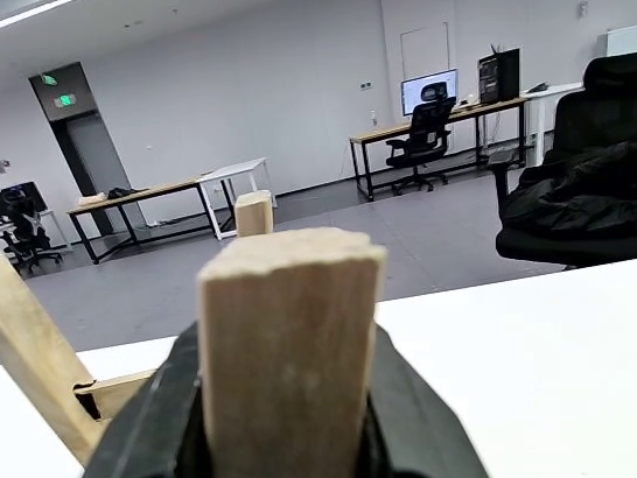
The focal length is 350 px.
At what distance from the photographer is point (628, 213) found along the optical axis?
40.08 inches

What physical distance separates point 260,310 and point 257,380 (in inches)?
0.45

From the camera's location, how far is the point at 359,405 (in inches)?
2.23

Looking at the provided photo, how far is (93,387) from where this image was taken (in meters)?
0.187

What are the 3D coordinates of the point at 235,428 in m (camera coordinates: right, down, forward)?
(-0.013, 0.031, 0.054)

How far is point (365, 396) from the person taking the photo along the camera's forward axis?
57 mm

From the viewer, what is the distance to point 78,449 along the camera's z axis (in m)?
0.178

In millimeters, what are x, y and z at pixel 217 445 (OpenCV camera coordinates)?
(-17, 34, 54)

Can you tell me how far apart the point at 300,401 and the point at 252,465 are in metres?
0.014

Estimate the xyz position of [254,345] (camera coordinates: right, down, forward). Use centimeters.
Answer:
(-1.0, 1.7, 5.3)

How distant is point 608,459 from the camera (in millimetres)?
232

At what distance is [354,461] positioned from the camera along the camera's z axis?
0.190ft

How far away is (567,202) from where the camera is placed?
107.3cm

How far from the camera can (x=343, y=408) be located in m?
0.056
